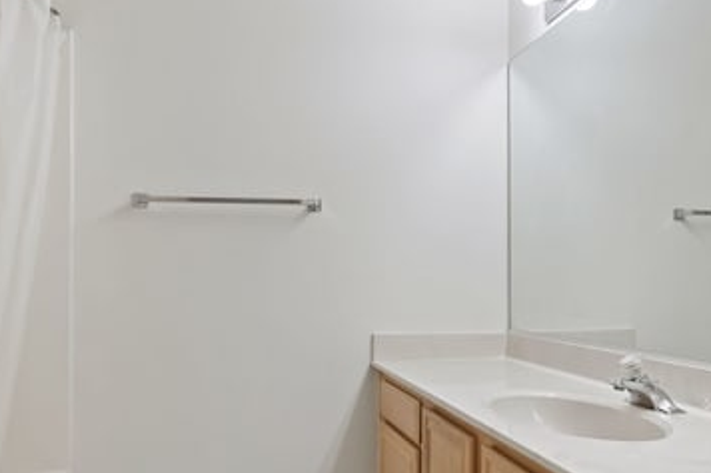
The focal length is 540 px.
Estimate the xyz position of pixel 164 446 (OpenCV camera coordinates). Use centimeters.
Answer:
(-64, 71, 176)

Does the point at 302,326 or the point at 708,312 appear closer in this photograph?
the point at 708,312

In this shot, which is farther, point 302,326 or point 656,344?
point 302,326

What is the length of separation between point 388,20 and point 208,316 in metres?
1.24

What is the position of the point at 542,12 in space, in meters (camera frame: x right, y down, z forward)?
(0.63, -0.76, 1.95)

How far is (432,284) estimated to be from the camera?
2.01 meters

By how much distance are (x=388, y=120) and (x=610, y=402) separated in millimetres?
1188

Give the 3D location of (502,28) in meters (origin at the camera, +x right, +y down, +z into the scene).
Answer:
(0.55, -0.78, 2.16)

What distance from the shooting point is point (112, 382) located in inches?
68.2

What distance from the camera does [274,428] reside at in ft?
6.05

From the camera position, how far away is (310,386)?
188 cm

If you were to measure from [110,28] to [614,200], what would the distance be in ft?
5.52

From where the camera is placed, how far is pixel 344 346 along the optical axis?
1917 millimetres

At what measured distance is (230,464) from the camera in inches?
70.8

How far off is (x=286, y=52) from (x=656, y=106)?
1.17 meters

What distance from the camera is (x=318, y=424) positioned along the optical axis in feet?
6.16

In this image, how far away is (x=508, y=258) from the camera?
2.10 meters

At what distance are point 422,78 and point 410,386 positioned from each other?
3.72 ft

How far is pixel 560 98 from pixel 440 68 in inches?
17.7

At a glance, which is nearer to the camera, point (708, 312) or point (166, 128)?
point (708, 312)

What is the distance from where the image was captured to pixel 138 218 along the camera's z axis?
5.87 ft
